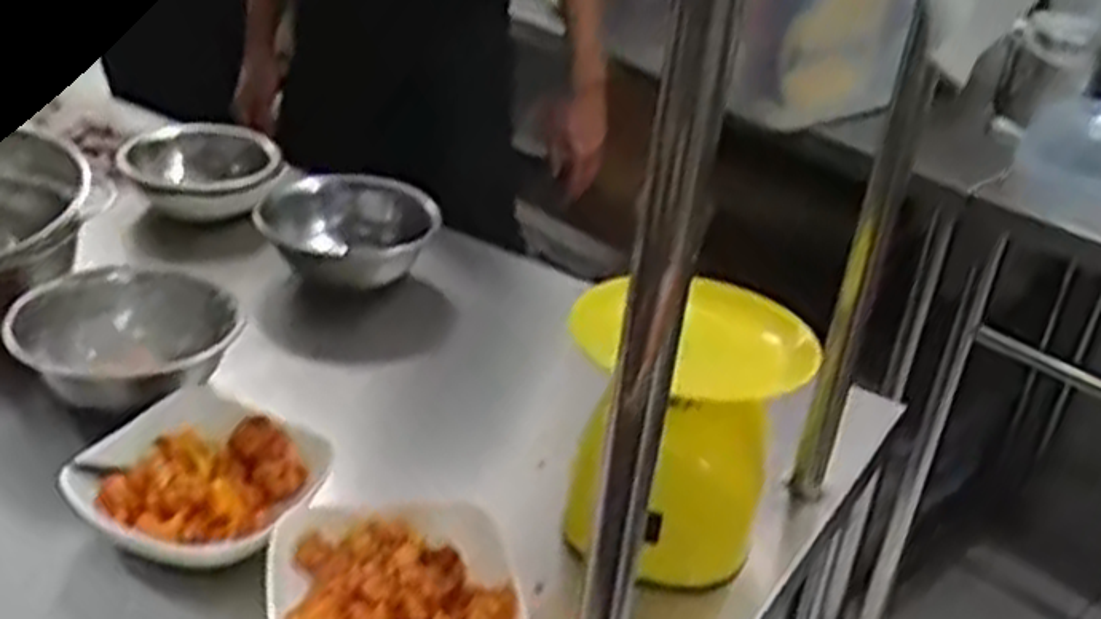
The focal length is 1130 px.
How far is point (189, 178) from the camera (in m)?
1.115
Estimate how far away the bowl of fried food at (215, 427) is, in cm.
77.0
